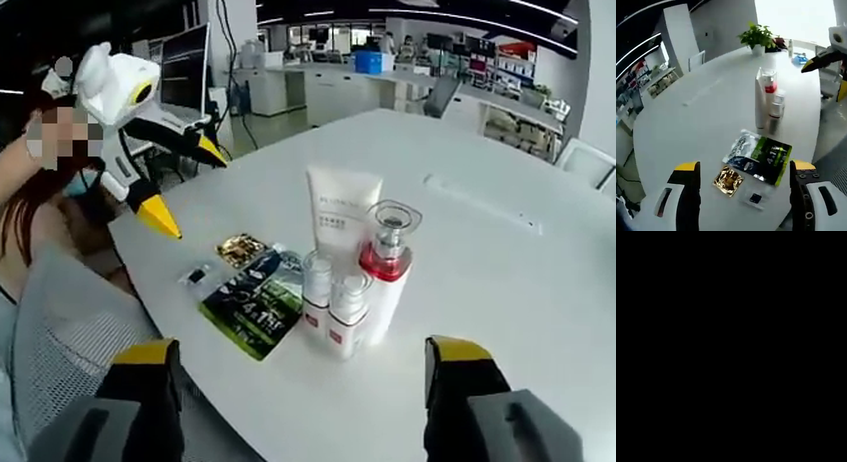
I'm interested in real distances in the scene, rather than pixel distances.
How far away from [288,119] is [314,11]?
3340 millimetres

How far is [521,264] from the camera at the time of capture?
0.342m

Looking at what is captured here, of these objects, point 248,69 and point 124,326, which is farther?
point 248,69

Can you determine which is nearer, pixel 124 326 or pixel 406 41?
pixel 124 326

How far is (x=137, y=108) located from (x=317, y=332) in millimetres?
285

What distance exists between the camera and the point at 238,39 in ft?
10.914

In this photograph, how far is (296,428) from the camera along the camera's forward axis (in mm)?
203

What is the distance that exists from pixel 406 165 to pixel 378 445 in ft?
1.941

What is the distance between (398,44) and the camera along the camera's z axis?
4539 mm

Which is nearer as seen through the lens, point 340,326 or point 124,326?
point 340,326

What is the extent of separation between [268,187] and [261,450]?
1.548 ft

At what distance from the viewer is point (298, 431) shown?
0.200m

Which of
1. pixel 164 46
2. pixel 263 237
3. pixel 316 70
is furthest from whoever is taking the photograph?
pixel 316 70

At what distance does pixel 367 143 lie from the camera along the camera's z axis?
0.740 meters

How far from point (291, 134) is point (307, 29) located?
363.2cm

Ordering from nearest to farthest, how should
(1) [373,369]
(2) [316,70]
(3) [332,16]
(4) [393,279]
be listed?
(4) [393,279] → (1) [373,369] → (2) [316,70] → (3) [332,16]

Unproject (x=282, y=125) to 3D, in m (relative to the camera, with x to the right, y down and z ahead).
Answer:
(-0.325, -1.323, 3.170)

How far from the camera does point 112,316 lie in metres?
0.246

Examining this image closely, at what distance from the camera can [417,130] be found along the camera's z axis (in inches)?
33.50

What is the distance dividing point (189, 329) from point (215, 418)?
11.7 cm

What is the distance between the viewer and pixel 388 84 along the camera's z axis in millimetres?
2550

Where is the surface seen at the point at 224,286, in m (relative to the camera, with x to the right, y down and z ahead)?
(-0.112, 0.074, 0.345)

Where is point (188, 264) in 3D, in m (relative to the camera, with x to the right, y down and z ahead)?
(-0.180, 0.053, 0.377)
